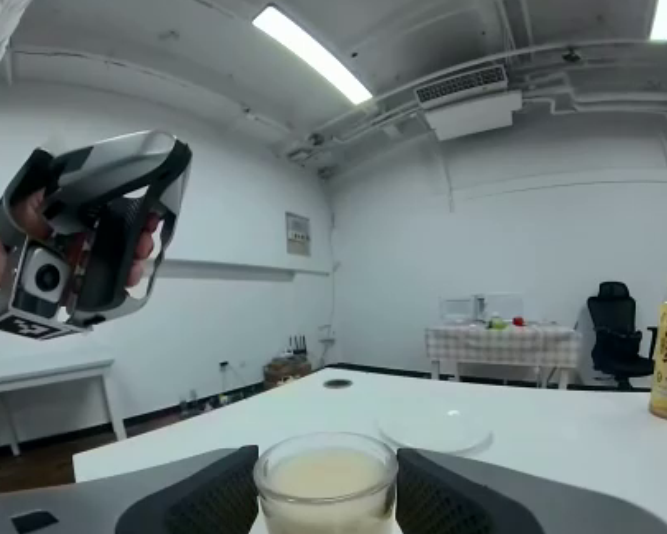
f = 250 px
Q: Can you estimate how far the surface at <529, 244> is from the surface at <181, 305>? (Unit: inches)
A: 144.7in
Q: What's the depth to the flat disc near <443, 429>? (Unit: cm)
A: 29.5cm
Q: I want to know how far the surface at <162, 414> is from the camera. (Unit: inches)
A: 69.7in
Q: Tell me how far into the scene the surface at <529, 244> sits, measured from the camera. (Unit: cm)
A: 238.5cm
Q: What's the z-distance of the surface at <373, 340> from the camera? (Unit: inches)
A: 132.8in
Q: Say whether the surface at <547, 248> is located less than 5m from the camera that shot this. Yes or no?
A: Yes
